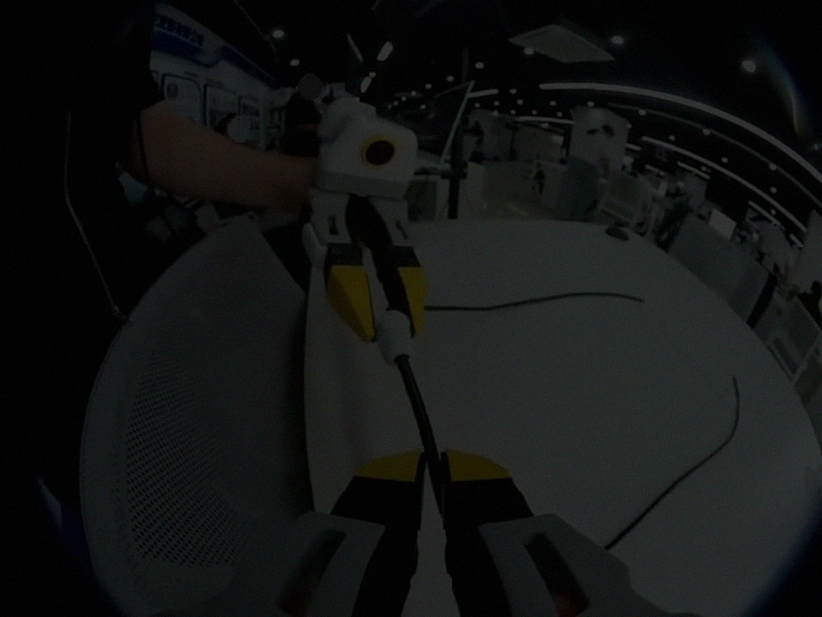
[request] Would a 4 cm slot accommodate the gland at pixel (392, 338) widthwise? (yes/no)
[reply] Yes
